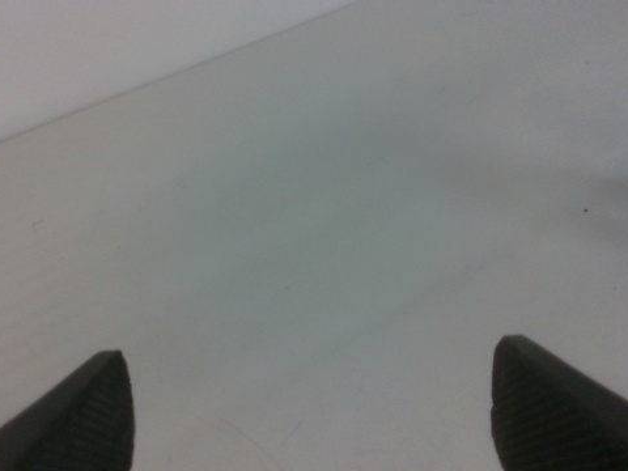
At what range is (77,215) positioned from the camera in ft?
1.541

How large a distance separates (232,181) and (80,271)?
0.137 m

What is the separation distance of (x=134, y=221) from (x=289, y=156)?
13.9 cm

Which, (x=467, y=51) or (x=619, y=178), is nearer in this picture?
(x=619, y=178)

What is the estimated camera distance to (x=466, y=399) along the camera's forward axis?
0.348 meters

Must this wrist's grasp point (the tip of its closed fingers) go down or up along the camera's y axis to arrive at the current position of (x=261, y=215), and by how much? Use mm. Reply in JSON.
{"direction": "up", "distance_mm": 47}

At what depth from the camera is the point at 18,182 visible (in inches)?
19.67

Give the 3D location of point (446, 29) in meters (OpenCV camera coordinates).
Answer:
(0.136, -0.211, 0.614)

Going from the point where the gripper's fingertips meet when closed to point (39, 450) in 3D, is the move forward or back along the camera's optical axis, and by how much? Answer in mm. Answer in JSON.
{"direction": "back", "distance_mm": 39}

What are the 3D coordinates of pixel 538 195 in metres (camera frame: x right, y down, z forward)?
(0.169, -0.030, 0.452)

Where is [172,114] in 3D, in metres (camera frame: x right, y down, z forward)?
(-0.132, -0.113, 0.548)

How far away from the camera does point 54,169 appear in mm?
507

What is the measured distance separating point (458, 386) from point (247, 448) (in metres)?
0.128

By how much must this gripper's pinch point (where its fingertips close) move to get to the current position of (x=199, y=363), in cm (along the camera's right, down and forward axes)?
(-7.3, 5.0, 25.5)

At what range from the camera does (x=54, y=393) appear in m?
0.097

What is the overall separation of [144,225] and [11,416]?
16.4 centimetres

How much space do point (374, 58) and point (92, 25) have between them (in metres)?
0.263

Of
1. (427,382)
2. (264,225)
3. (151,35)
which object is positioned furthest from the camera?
(151,35)

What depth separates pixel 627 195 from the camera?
446 mm

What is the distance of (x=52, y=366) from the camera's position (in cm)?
37.8

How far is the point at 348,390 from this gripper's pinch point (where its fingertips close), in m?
0.245

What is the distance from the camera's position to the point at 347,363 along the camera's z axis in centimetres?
36.9

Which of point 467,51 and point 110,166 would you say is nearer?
point 110,166

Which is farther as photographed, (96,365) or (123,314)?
(123,314)

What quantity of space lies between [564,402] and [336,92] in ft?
1.608

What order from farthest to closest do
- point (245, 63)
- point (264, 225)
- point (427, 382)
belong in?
1. point (245, 63)
2. point (264, 225)
3. point (427, 382)

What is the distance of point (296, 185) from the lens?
477 millimetres
